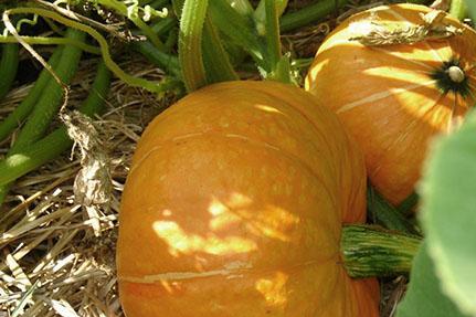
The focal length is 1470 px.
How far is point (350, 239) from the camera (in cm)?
126.1
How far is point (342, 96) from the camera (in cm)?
137.6
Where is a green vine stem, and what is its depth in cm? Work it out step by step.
Location: (51, 95)
Opposite edges: (16, 152), (83, 32)
Size in the image = √((83 − 16)² + (152 − 32)²) = 137 px
Actual size ≈ 13.3 cm
Depth = focal length × actual size ÷ size in the image = 1470 × 13.3 ÷ 137 = 142.7 cm
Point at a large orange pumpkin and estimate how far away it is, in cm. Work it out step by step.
Location: (400, 86)
Opposite edges: (371, 181), (424, 7)
Size in the image = √((424 − 371)² + (181 − 7)²) = 182 px
Actual size ≈ 17.0 cm
Depth = focal length × actual size ÷ size in the image = 1470 × 17.0 ÷ 182 = 137.3 cm
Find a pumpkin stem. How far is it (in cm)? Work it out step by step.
Location: (377, 251)
Opposite edges: (341, 249), (415, 253)
Size in the image = √((415 − 341)² + (253 − 249)²) = 74 px
Actual size ≈ 6.4 cm
Depth = focal length × actual size ÷ size in the image = 1470 × 6.4 ÷ 74 = 127.1 cm
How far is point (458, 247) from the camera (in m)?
0.718
